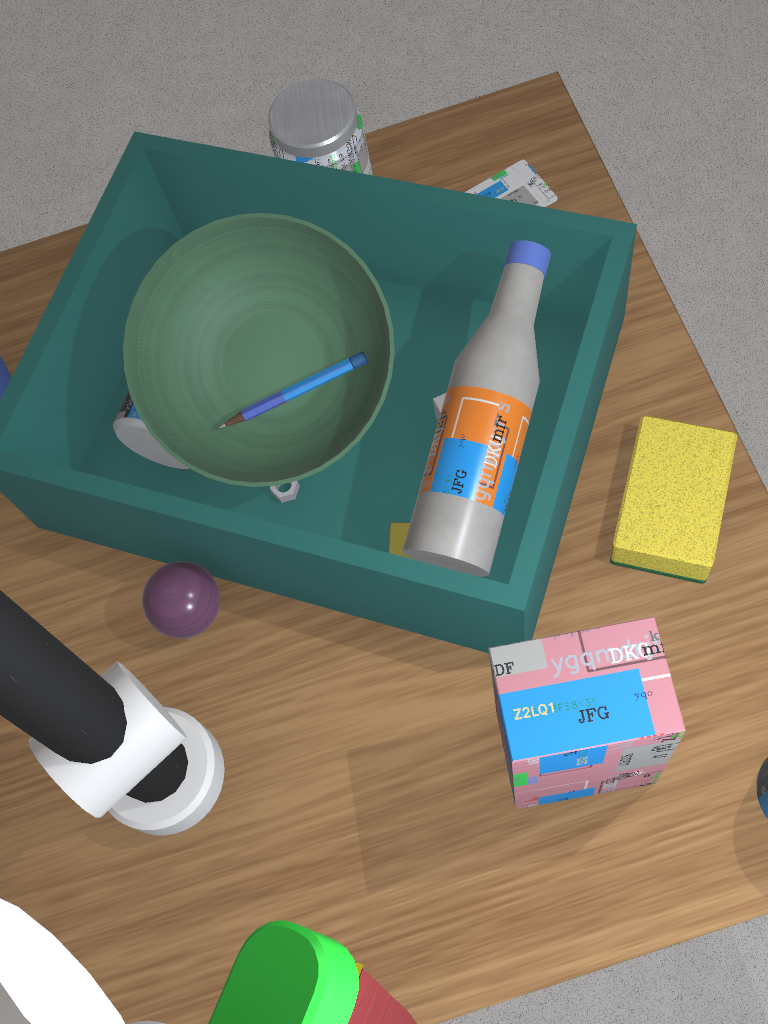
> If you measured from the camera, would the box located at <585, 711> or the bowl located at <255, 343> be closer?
box
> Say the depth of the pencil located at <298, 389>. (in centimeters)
82.7
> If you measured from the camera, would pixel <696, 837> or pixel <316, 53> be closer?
pixel <696, 837>
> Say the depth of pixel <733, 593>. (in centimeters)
81.2
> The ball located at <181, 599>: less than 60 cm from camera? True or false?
false
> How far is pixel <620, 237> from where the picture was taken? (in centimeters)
80.1
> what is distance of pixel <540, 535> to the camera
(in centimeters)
71.9
